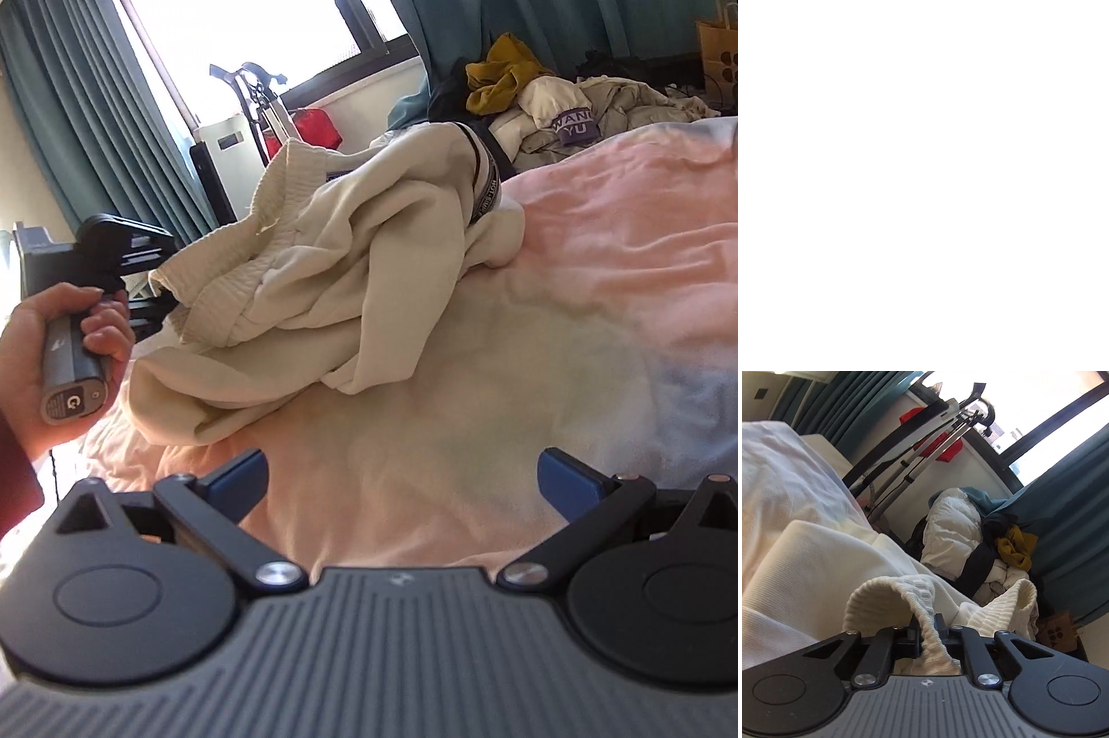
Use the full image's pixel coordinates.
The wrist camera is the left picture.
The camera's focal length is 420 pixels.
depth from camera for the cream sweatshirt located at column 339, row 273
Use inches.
13.0 in.
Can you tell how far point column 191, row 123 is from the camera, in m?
1.481 m.
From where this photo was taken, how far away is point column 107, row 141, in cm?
140.5 cm.
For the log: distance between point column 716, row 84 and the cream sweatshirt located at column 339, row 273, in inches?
57.3 in.
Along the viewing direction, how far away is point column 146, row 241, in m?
0.305 m.
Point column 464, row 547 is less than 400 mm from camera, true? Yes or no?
Yes.
